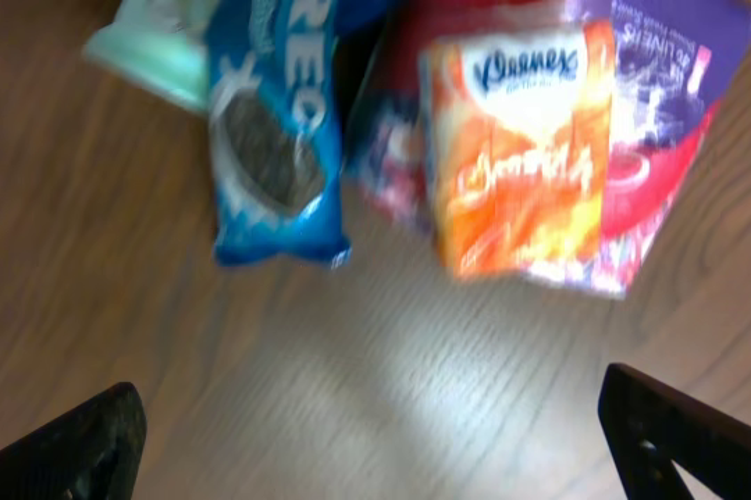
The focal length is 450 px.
**Question:** how far sideways is the pale green packet from the tool tip
Round it.
**Answer:** left: 3 in

**Question:** Is the gripper pointing at the orange Kleenex pack at x=518, y=88 tightly enough, meaning within 2 in? (yes/no)
**Answer:** no

**Question:** How far is the blue Oreo pack at x=276, y=154 from where the fingertips are? Round it.
**Answer:** 4 in

**Question:** Measured only along the gripper's pointing direction, how far away from the fingertips is the pale green packet? Round it.
**Answer:** 4 in

